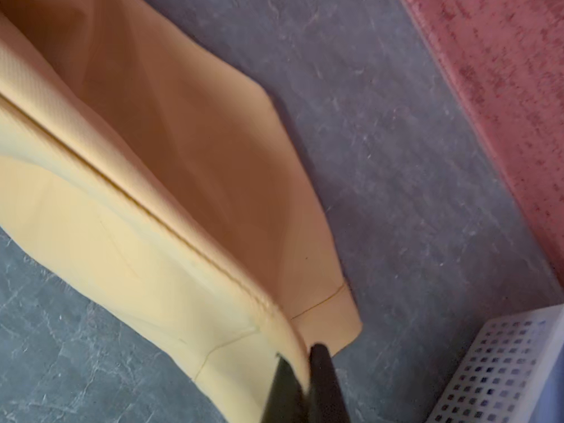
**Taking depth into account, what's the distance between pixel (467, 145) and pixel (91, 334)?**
Just about 40.5 cm.

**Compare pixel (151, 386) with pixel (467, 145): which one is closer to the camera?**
The nearer one is pixel (151, 386).

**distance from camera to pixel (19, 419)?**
24.4 cm, roughly.

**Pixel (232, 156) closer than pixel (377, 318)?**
Yep

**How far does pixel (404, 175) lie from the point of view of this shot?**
Estimated at 38.5 cm.

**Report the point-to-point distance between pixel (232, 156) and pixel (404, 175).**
Somewhere around 18.9 cm.

